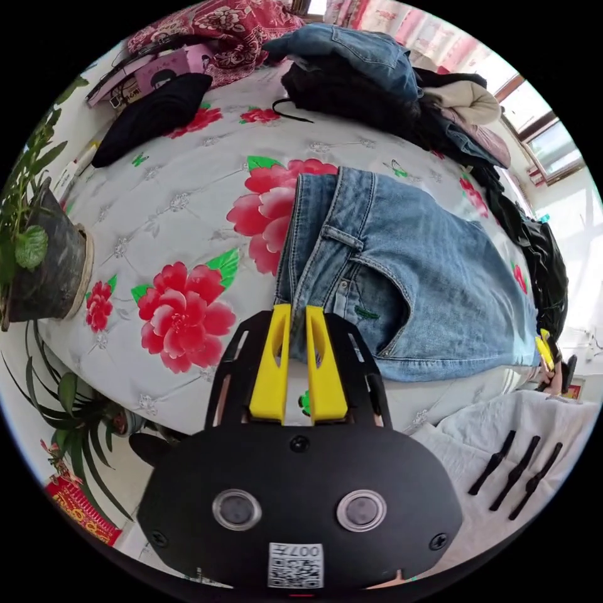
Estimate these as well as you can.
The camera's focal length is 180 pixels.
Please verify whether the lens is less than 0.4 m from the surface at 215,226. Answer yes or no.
Yes
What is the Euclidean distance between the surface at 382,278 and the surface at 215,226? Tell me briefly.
Somewhere around 0.213 m.
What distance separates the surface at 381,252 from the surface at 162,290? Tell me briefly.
Around 0.264 m.
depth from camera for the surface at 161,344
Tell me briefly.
Roughly 0.168 m from the viewpoint.
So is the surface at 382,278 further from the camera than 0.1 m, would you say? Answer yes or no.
Yes
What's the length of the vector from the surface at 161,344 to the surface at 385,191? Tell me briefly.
Somewhere around 0.318 m.
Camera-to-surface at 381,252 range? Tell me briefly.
I'd estimate 0.178 m.
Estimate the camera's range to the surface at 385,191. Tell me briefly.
I'd estimate 0.166 m.
